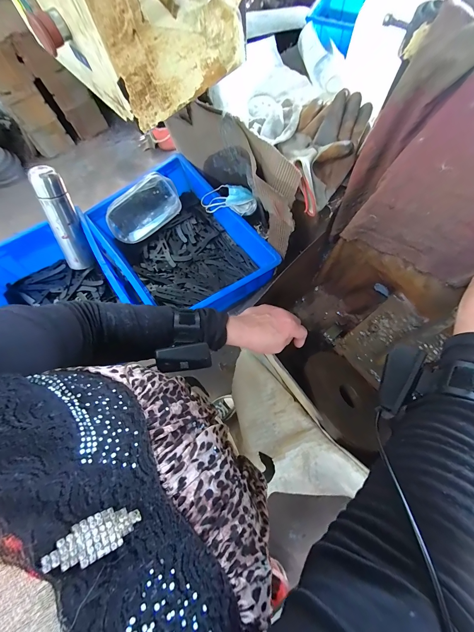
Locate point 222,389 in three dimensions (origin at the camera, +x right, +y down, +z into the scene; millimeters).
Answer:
(-65, 332, 1225)

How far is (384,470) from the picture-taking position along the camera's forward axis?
0.202 m

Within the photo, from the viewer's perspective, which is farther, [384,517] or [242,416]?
[242,416]

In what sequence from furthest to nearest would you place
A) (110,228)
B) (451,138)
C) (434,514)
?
(110,228)
(451,138)
(434,514)

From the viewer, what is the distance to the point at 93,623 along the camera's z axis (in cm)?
13.2

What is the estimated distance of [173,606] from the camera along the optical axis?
152mm

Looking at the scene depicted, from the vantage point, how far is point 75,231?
2.115 feet

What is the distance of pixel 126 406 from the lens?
21.6 cm

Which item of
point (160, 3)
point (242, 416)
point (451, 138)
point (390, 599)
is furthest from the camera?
point (242, 416)

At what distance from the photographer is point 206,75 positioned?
372mm

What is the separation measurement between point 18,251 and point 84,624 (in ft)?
2.558

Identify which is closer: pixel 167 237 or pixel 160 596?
pixel 160 596

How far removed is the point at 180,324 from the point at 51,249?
0.566 meters

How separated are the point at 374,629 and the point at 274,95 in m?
0.753

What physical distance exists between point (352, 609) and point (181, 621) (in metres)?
0.093

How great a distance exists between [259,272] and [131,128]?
165.7 cm

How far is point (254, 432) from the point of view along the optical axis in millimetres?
561

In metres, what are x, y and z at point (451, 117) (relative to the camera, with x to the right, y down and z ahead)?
(0.245, -0.227, 0.308)

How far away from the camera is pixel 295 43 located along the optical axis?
0.665 metres

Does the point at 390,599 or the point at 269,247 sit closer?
the point at 390,599

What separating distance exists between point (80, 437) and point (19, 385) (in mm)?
53

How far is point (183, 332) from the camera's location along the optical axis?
1.210 feet

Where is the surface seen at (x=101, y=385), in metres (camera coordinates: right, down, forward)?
(-0.113, 0.058, 0.225)
